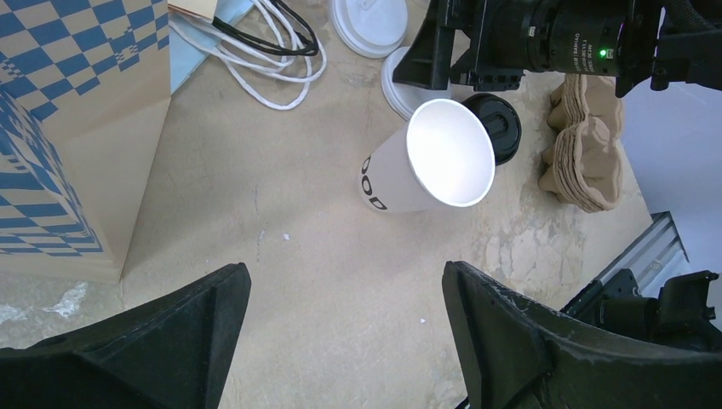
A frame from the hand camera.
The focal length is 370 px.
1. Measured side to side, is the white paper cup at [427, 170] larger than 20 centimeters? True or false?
False.
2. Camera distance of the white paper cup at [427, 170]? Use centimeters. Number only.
28.3
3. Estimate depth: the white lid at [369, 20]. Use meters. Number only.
0.381
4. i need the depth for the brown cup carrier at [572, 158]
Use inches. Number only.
17.6
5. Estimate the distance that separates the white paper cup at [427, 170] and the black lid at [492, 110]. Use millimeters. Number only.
188
